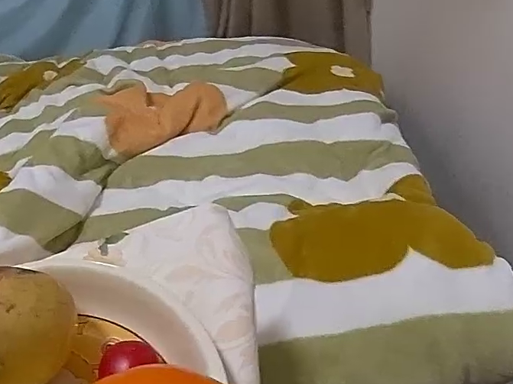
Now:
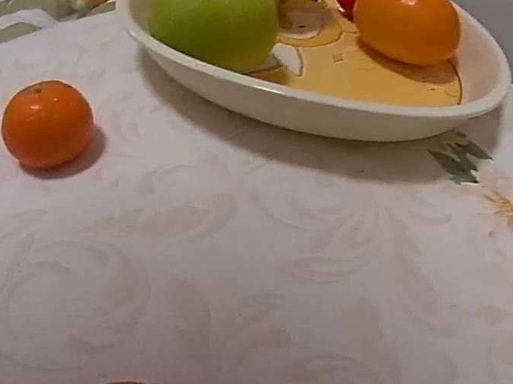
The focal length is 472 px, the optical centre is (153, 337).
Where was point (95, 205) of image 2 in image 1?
out of view
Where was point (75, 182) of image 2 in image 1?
out of view
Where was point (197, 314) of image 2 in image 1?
out of view
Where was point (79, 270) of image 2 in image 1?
out of view
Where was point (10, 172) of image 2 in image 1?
out of view
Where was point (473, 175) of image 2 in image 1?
out of view
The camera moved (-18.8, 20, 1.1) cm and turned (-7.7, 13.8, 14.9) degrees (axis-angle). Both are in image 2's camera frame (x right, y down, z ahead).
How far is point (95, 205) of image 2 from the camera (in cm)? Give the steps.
In image 1: out of view, so can't triangulate
Depth ≈ 16.9 cm
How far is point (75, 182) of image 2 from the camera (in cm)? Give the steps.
In image 1: out of view, so can't triangulate
Depth ≈ 17.5 cm
